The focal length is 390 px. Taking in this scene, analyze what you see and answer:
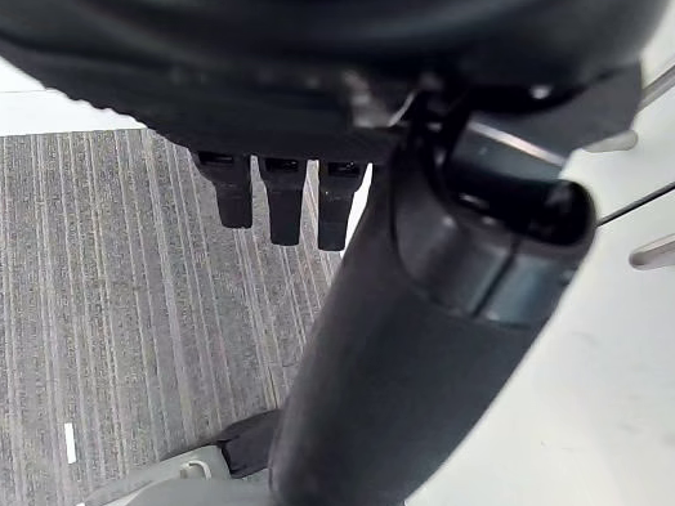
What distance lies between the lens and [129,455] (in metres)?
0.560

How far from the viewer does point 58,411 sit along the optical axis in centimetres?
55.3

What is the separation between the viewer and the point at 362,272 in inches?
2.37

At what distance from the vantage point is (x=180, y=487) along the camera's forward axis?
13.5cm

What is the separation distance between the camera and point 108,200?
0.654 m

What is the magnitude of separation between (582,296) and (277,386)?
0.520 metres

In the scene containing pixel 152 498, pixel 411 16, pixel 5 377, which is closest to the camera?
pixel 411 16

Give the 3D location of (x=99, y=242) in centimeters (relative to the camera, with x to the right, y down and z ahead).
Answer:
(-38.0, -1.7, 63.0)

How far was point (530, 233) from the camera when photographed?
55 mm

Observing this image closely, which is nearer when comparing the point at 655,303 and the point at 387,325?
the point at 387,325

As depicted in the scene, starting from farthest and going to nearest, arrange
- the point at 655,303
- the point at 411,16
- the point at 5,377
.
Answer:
the point at 5,377
the point at 655,303
the point at 411,16

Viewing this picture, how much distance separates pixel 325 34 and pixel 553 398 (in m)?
0.286

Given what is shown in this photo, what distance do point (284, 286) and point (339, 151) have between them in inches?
25.00

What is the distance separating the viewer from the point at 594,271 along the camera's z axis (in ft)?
0.681

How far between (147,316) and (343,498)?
619mm

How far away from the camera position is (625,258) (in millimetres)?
189

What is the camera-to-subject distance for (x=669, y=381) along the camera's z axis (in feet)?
0.601

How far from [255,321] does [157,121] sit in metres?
0.622

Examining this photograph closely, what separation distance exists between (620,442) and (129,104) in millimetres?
278

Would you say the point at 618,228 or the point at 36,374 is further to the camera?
the point at 36,374

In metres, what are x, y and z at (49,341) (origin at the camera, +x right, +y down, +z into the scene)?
(-0.417, 0.129, 0.573)

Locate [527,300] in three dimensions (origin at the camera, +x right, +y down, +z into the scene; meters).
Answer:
(0.025, 0.006, 0.052)

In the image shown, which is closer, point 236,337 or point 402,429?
point 402,429
